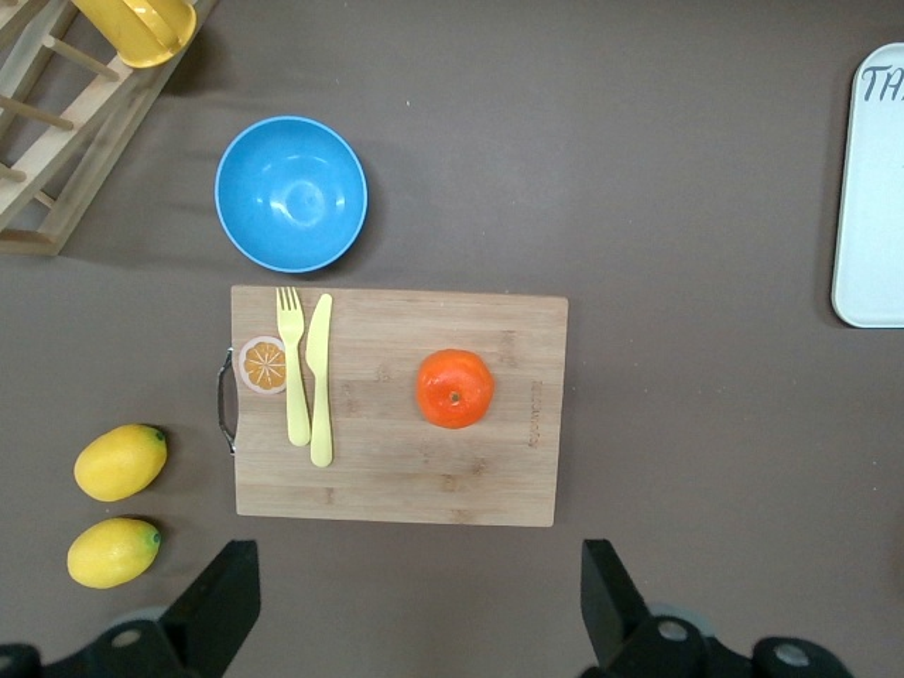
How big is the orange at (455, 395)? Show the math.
Actual span ≈ 7.3 cm
Opposite edges: (455, 349), (455, 428)
Span in the image = 428 - 349 = 79 px
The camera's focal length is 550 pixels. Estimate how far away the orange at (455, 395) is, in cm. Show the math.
Distance = focal length × actual span / span in the image = 550 × 7.3 / 79 = 50.8 cm
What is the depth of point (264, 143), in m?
0.494
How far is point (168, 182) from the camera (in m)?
0.536
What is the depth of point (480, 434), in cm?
55.3
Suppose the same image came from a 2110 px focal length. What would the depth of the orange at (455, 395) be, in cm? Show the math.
Distance = focal length × actual span / span in the image = 2110 × 7.3 / 79 = 195.0 cm
